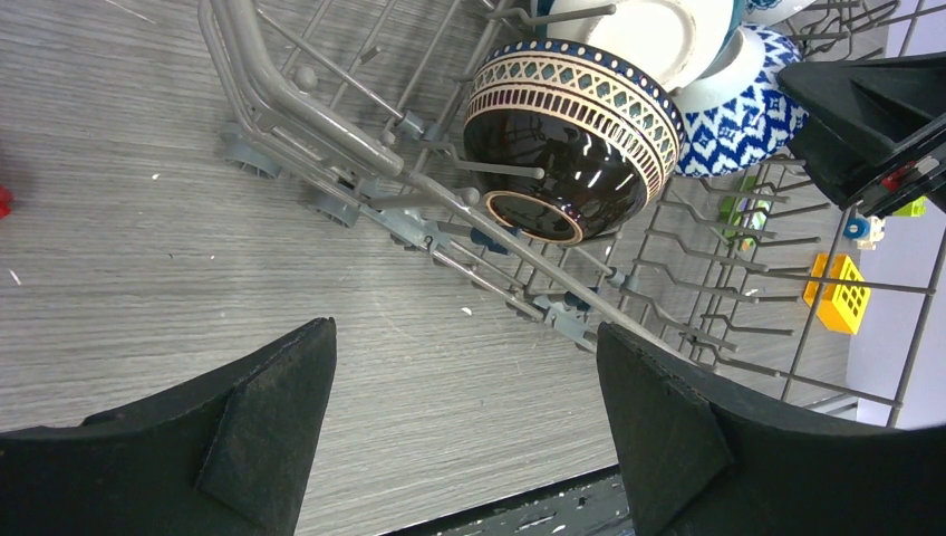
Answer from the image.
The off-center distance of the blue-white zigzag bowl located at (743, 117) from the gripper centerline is 17 cm right.
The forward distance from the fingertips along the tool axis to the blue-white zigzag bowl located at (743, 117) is 18 cm.
